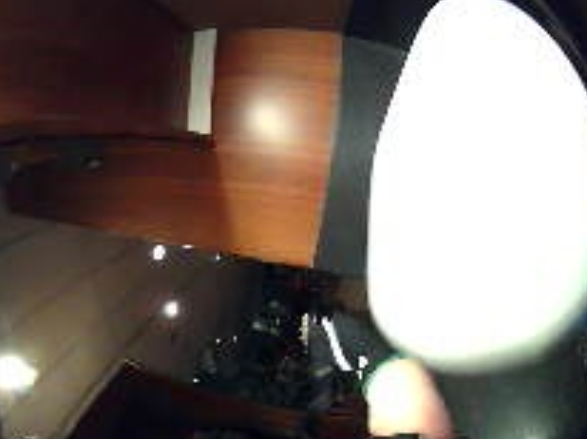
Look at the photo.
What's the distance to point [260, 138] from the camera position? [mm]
Around 565 mm.

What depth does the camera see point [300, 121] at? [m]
Looks like 0.54 m.

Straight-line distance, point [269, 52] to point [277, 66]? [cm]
Around 4 cm.

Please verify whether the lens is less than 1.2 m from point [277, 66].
yes

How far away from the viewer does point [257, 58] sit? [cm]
49 cm, roughly.

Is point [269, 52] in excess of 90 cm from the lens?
no

